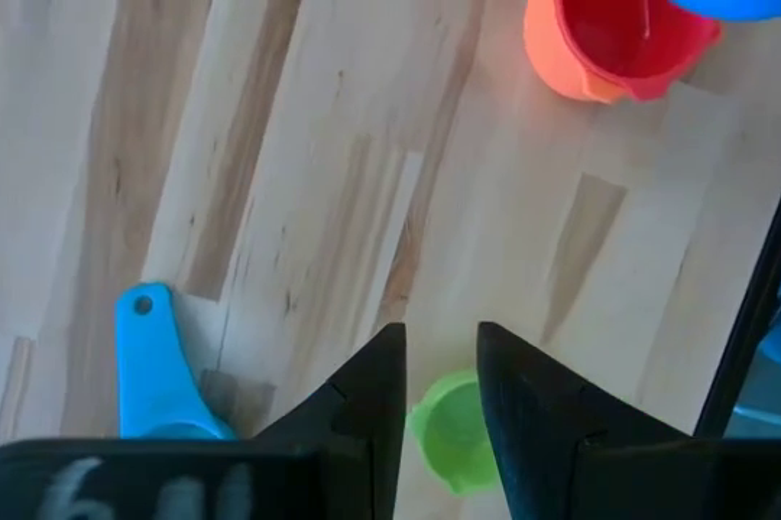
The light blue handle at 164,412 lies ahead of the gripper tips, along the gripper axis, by 10 cm.
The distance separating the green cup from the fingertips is 18 cm.
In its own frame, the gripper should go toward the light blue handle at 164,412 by 14 cm left and 10 cm down.
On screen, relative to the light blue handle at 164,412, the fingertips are higher.
